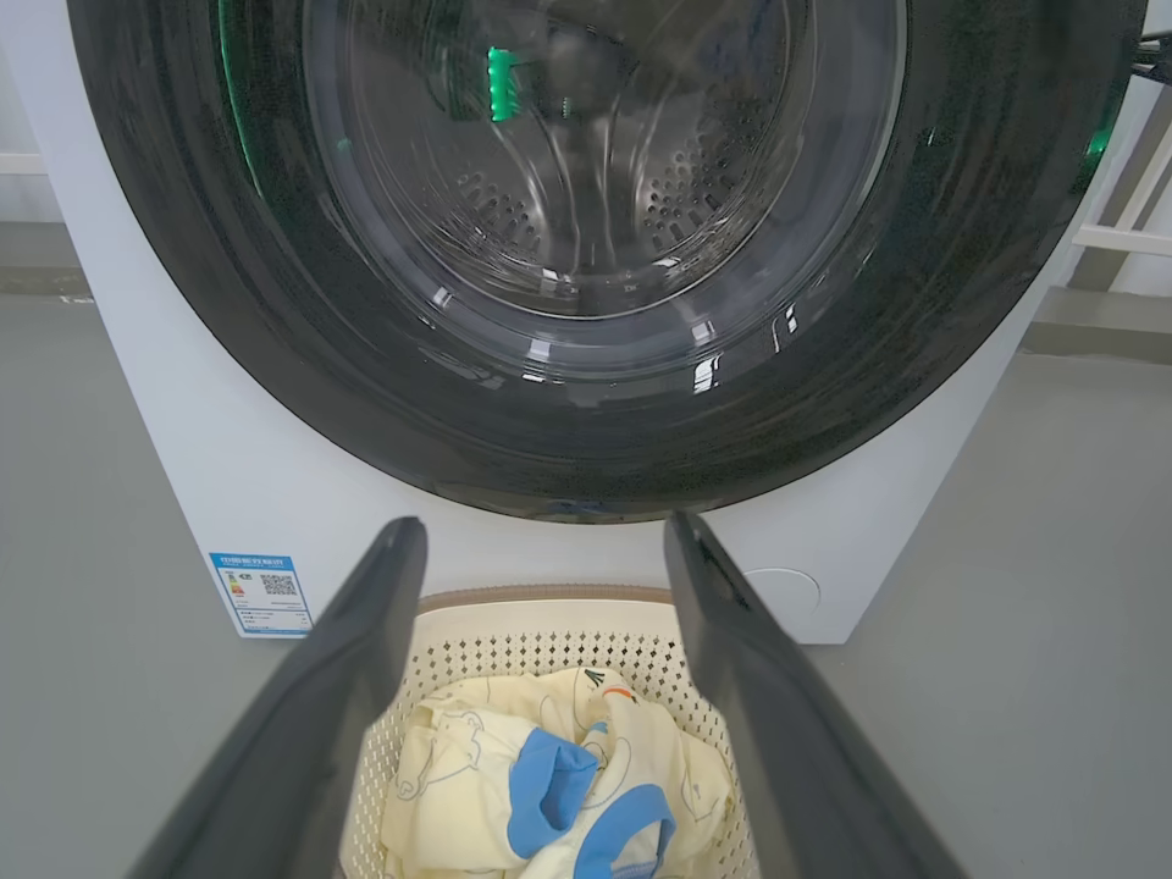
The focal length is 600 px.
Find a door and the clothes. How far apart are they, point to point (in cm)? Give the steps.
Door: at (187, 244), depth ≈ 29.8 cm
Clothes: at (466, 757), depth ≈ 38.3 cm
Offset in the image plane ≈ 32.8 cm
Depth offset = 38.3 - 29.8 = 8.5 cm
Total distance = √(offset in the image plane² + depth offset²) = √(32.8² + 8.5²) = 33.9 cm
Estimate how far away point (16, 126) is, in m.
0.980
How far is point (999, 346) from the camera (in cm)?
38.1
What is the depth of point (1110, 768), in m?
0.504
